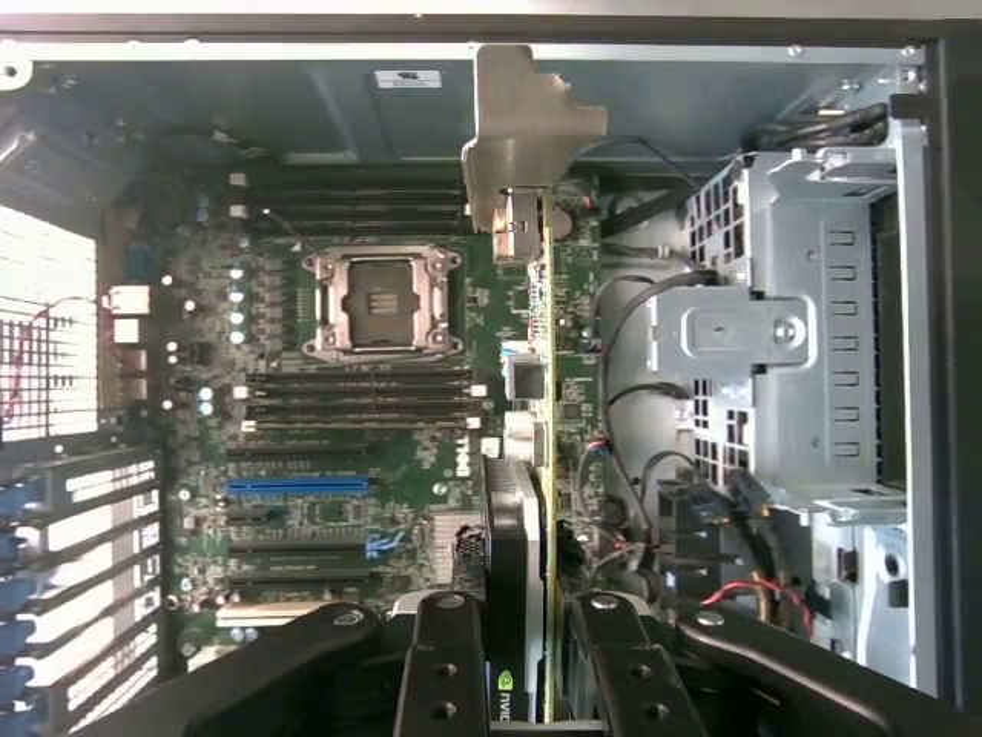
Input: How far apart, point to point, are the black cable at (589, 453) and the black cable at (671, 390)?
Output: 7.0cm.
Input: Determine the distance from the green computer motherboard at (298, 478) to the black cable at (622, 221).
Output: 27.4cm.
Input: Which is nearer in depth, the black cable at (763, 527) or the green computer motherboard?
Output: The black cable.
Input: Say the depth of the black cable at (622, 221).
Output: 41.1cm.
